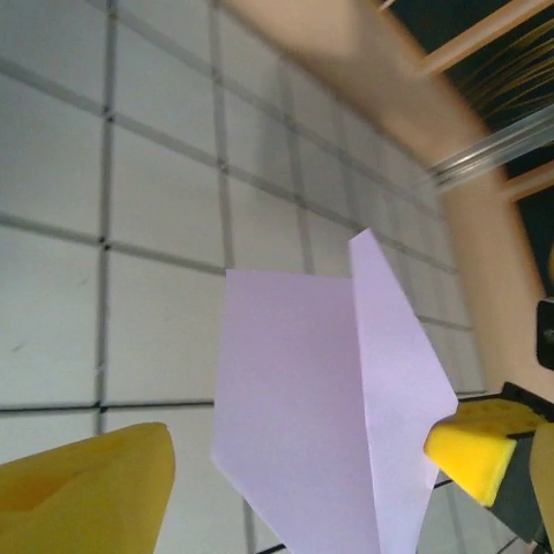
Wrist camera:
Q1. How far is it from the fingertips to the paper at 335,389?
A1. The paper at 335,389 is 13.9 centimetres away.

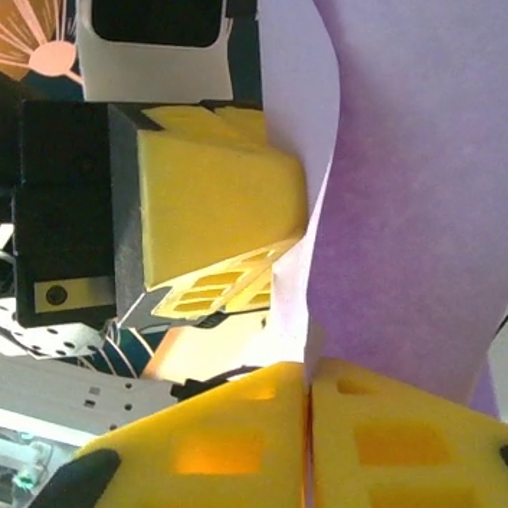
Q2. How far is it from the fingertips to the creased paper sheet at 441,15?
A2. The creased paper sheet at 441,15 is 6.4 centimetres away.

